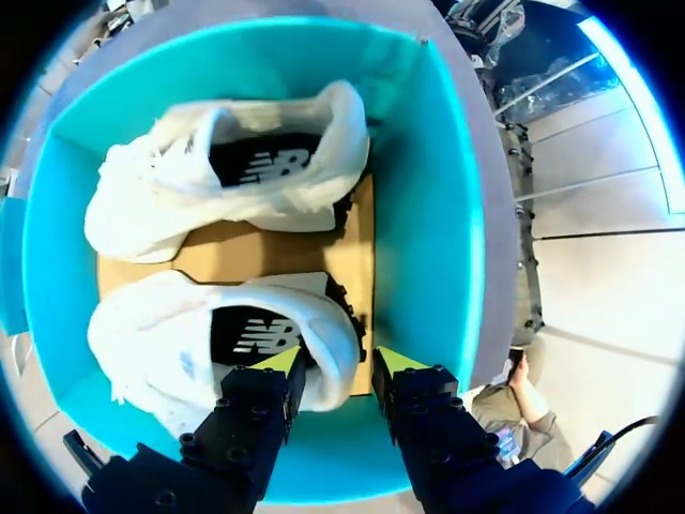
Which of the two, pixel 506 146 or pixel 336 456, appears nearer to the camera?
pixel 336 456

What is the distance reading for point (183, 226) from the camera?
118 mm

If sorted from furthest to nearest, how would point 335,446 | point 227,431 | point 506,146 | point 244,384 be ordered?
point 506,146 > point 335,446 > point 244,384 > point 227,431

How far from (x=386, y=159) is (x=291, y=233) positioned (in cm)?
11.1

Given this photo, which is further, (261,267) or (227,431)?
(261,267)

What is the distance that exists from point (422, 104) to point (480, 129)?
0.244 m

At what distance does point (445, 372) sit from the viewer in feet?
0.285

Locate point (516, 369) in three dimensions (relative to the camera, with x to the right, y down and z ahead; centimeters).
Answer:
(58.0, 35.5, 51.4)

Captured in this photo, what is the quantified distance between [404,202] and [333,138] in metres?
0.077

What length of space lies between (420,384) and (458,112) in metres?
0.132

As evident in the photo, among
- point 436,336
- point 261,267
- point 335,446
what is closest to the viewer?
point 436,336

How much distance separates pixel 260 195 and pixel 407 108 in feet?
0.396

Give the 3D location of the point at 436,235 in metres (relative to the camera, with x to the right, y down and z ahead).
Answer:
(0.052, -0.015, 0.115)

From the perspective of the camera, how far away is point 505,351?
26.9 cm

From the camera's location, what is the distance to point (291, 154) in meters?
0.164

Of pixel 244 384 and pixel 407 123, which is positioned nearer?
pixel 244 384

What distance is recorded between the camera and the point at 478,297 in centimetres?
8.9

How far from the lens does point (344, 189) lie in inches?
5.68

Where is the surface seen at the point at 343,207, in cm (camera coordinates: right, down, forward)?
(0.2, -5.3, 21.3)

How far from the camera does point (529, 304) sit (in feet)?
4.067

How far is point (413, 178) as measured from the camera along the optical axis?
138 mm

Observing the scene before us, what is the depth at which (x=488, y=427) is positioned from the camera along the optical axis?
0.497m

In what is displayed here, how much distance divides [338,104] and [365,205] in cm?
13.2
